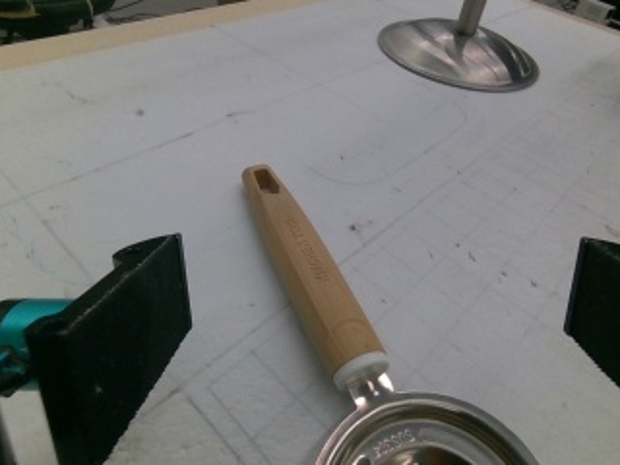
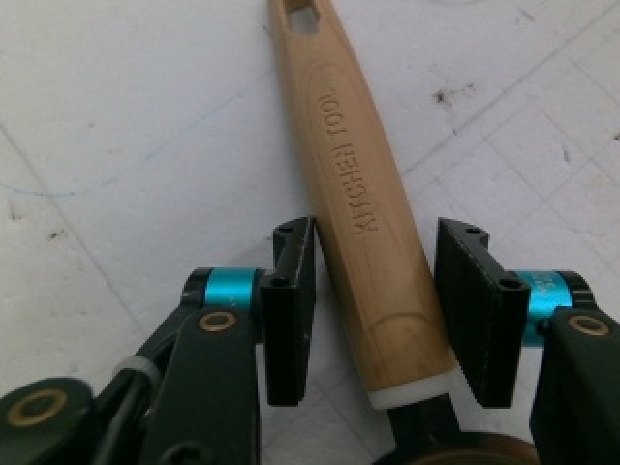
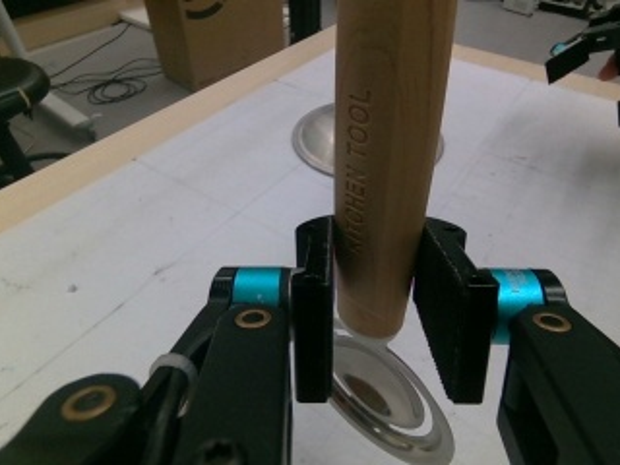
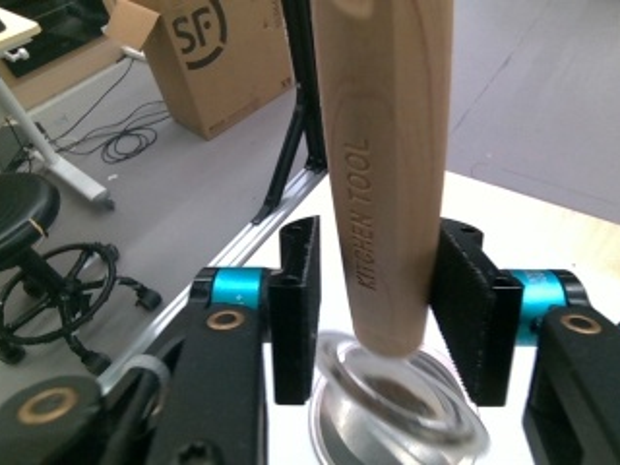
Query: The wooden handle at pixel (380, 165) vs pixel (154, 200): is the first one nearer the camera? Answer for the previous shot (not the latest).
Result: Yes.
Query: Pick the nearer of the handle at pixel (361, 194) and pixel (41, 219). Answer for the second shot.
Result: The handle at pixel (361, 194), it seems.
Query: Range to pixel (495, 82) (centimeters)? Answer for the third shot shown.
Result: That's 51.2 centimeters.
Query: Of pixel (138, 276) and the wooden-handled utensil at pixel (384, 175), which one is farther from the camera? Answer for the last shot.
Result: Pixel (138, 276) is deeper.
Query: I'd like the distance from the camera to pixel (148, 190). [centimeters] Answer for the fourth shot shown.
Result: Maybe 161.8 centimeters.
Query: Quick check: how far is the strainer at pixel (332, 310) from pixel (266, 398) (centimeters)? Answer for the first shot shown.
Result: It's about 3.7 centimeters.
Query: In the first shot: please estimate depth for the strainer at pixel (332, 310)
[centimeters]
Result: Approximately 14.9 centimeters.
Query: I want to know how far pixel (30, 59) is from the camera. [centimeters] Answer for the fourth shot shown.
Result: Estimated at 215.0 centimeters.
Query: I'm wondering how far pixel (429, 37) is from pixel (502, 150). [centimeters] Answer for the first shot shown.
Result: approx 16.8 centimeters
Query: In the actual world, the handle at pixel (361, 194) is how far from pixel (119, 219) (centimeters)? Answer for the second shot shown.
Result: They're about 6.6 centimeters apart.
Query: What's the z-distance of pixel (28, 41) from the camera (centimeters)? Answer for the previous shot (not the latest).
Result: About 218.3 centimeters.
